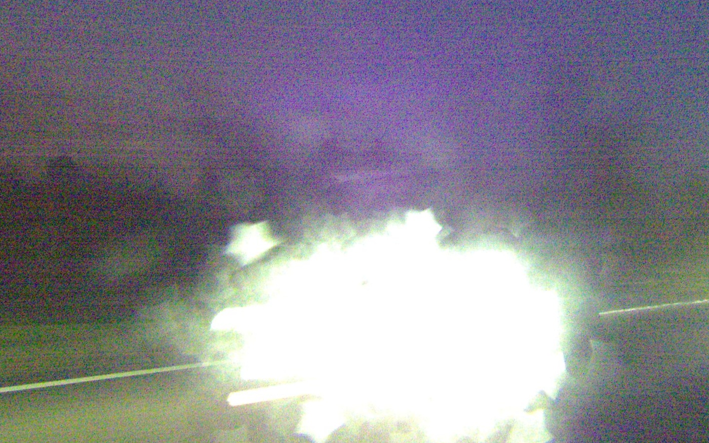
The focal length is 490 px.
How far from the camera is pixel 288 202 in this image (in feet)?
30.5

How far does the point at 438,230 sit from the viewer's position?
11553 millimetres

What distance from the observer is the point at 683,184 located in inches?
705

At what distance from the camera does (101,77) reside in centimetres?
854

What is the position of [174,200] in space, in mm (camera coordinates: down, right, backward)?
(-385, -3341, -9561)

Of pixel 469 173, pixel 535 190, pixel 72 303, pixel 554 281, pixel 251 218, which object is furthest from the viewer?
pixel 535 190

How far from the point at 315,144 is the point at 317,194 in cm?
100

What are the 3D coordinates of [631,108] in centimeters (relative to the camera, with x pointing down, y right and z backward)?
(-345, 879, -1497)

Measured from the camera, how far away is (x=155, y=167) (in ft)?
28.9

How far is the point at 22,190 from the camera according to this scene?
8.07m

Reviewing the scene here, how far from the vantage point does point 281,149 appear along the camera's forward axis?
30.1 feet

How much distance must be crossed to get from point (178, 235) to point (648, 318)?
7.72 meters

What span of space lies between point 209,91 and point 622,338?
8911 mm

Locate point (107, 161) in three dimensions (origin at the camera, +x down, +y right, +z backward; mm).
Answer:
(-912, -3875, -8187)

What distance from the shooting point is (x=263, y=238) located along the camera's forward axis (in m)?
9.89

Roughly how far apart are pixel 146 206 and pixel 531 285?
6.53 metres

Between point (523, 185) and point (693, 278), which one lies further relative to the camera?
point (523, 185)

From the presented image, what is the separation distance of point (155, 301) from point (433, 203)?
20.7ft

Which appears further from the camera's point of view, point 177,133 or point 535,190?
point 535,190

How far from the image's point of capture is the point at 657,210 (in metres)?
14.7

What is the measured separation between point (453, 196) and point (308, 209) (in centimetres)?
436

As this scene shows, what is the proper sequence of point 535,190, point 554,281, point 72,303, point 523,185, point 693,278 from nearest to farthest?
point 554,281, point 693,278, point 72,303, point 523,185, point 535,190

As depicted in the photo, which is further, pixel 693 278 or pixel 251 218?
pixel 251 218
